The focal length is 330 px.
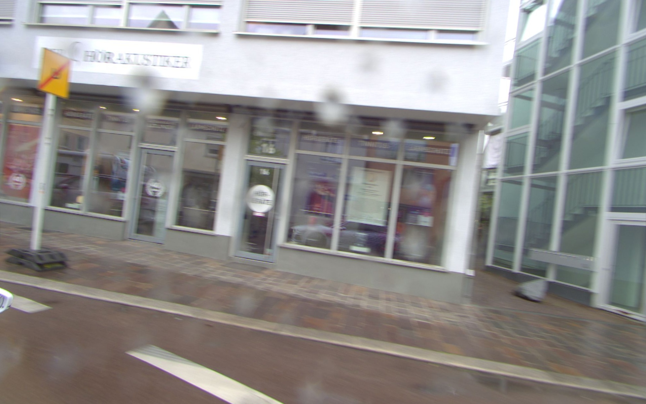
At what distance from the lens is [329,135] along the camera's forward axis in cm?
826

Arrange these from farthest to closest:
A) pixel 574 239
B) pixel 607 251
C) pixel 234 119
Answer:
pixel 574 239, pixel 607 251, pixel 234 119

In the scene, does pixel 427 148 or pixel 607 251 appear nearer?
pixel 427 148

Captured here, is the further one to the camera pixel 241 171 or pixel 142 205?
pixel 142 205

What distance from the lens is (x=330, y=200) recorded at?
751cm

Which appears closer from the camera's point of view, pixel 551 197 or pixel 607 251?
pixel 607 251

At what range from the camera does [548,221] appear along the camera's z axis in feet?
40.4

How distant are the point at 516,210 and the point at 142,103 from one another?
1333 centimetres

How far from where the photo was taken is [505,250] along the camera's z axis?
13.5m

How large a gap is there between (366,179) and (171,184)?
457cm

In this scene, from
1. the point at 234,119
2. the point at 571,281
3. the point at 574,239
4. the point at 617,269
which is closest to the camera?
the point at 234,119

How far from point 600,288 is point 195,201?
570 inches

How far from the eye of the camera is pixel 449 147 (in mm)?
7807

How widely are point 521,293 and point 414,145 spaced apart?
14.2ft

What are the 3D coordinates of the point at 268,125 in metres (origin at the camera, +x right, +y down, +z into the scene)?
(-1.41, -2.09, 8.43)

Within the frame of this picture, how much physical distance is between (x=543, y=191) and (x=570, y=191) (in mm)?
2218

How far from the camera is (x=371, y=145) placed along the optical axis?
7.06 m

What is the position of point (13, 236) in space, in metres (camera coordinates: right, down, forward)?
(-6.49, 0.51, 6.93)

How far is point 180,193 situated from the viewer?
8.37 meters

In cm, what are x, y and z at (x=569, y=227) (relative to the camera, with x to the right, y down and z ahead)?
(869, 55, 1177)

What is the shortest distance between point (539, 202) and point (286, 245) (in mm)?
10576

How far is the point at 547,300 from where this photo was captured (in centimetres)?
830

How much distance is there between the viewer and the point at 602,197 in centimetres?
945
